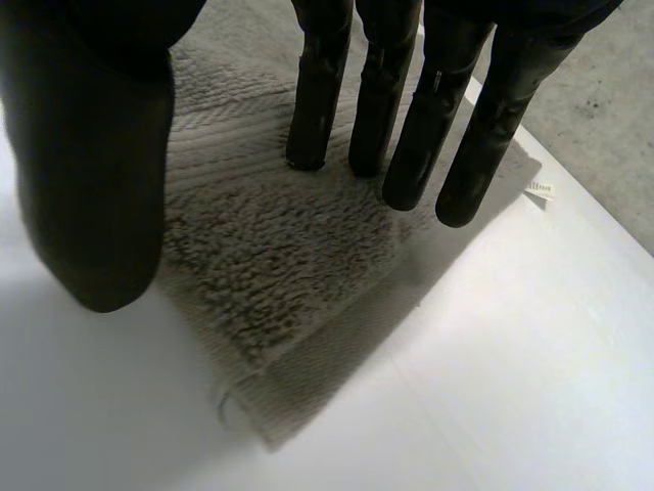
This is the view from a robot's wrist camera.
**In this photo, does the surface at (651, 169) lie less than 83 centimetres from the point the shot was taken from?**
yes

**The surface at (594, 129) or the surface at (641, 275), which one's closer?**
the surface at (641, 275)

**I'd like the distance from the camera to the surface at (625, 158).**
51.3 centimetres

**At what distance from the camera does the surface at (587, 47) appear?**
52.3 centimetres

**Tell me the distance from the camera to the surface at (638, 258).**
47.0 centimetres

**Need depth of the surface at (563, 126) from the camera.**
55.3 centimetres

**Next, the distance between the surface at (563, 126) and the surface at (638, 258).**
20.1 centimetres

